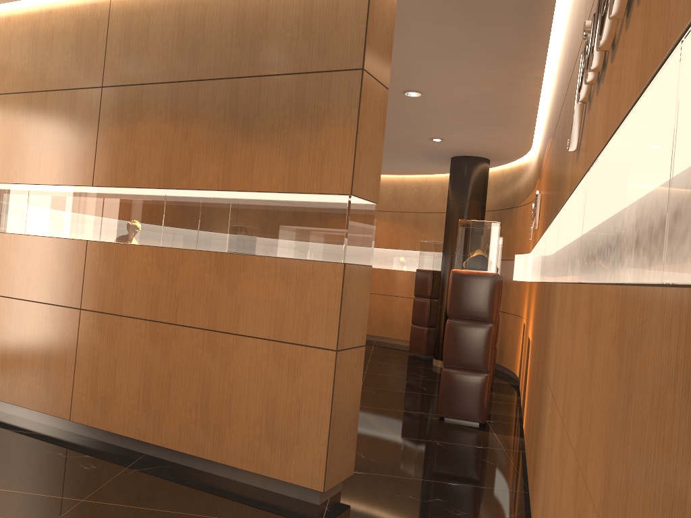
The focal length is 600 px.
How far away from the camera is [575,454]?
1768 mm

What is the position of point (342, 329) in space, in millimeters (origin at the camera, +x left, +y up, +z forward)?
(18, -417, 3536)

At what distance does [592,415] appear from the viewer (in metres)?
1.52

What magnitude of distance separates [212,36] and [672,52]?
353cm

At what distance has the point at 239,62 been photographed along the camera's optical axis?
3.92m

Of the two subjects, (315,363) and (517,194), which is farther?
(517,194)

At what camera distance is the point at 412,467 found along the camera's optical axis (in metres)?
4.40

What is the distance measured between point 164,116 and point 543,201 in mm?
3373

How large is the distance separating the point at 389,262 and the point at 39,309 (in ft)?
26.0

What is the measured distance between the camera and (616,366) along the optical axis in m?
1.26

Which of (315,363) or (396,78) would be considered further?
(396,78)

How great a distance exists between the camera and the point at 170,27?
4.20m

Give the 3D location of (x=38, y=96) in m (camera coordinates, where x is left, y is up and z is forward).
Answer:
(2.45, 1.30, 4.78)

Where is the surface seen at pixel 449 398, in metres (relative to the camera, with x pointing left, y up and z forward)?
(-1.02, -1.37, 5.87)

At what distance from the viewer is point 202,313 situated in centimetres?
395

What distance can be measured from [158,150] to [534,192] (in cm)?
574

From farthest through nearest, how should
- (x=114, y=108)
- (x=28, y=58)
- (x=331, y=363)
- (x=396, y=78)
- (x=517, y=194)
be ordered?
(x=517, y=194)
(x=396, y=78)
(x=28, y=58)
(x=114, y=108)
(x=331, y=363)

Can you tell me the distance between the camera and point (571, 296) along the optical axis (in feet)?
7.55

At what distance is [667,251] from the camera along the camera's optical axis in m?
0.94

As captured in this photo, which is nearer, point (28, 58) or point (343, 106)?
point (343, 106)

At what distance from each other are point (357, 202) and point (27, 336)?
295 centimetres

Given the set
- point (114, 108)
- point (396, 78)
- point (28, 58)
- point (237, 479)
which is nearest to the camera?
point (237, 479)

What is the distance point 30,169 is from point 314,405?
3072 millimetres
